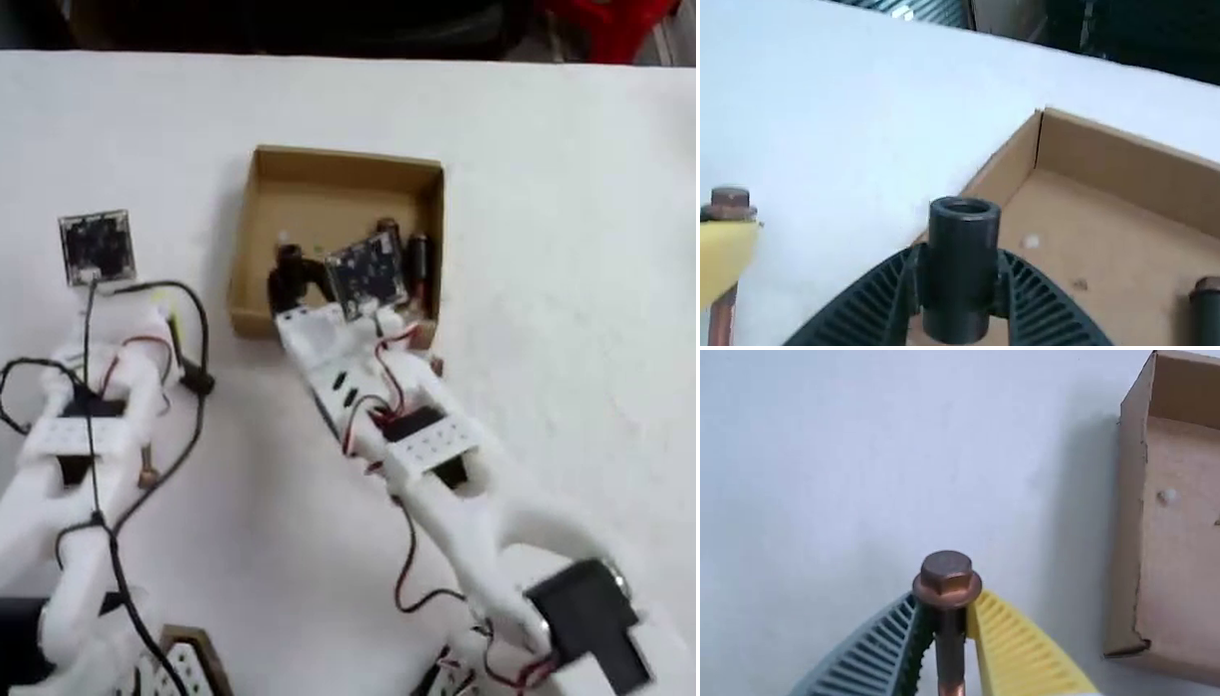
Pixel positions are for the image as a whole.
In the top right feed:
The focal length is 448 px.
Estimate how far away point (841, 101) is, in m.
0.360
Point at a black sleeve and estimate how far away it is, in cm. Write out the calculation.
Pixel: (962, 263)
Edge pixels: (956, 344), (967, 198)
Size in pixels = sqrt((967 - 956)^2 + (344 - 198)^2) = 146 px
Actual size ≈ 4.0 cm
Distance = focal length * actual size / size in pixels = 448 * 4.0 / 146 = 12.3 cm
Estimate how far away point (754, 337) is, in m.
0.217
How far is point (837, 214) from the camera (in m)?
0.273
